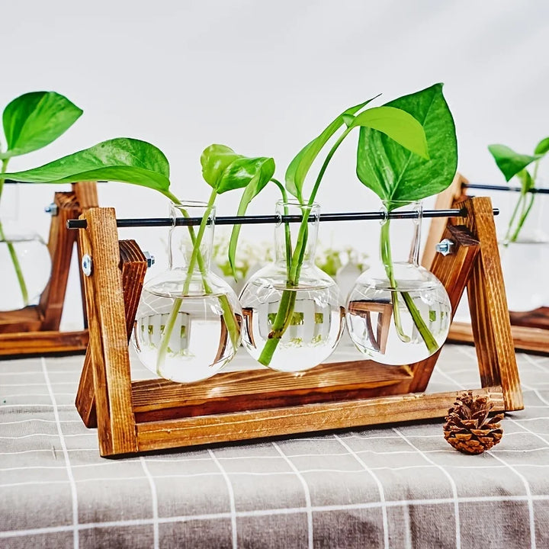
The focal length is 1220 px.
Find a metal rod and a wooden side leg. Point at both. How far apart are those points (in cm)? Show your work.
Metal rod: pixel (271, 217), depth ≈ 75.3 cm
Wooden side leg: pixel (109, 334), depth ≈ 72.7 cm
Gap across the image ≈ 12.0 cm
Depth gap = 75.3 − 72.7 = 2.6 cm
Total distance = √(gap across the image² + depth gap²) = √(12.0² + 2.6²) = 12.3 cm
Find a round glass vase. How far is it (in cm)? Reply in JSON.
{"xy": [188, 307], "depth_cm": 71.2}
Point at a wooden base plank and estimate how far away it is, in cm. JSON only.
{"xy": [299, 420], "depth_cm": 76.9}
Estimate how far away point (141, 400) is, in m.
0.769
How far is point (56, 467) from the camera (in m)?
0.711
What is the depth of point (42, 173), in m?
0.693
